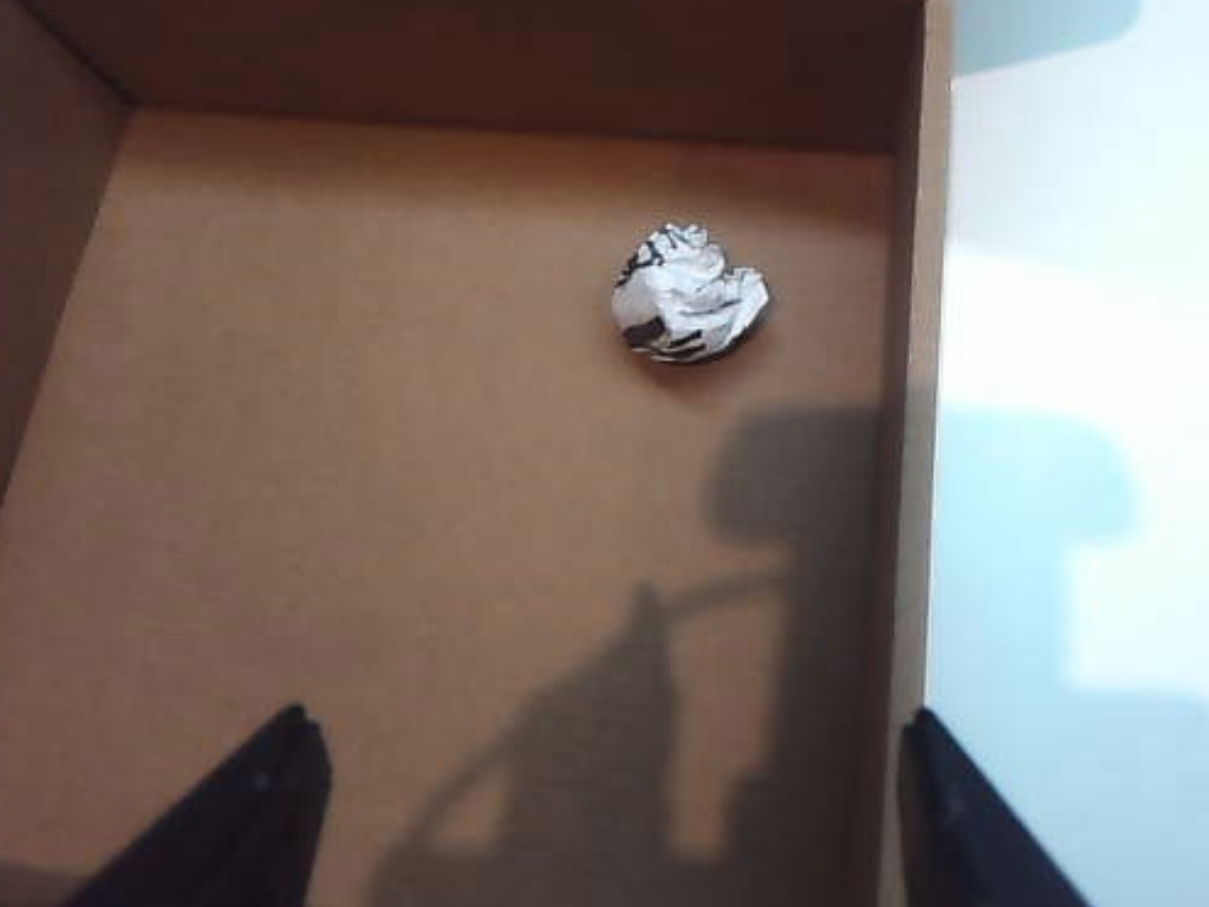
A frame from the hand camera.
With 12 o'clock as straight ahead, which is closer to the direction of the paper box at (344, 45) for a viewer in front of the camera looking back at it: 3 o'clock or 9 o'clock? Format: JSON
Answer: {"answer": "3 o'clock"}
Would shoving the paper box at (344, 45) leftward bring it closer to the middle of the picture? Format: JSON
Answer: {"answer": "no"}
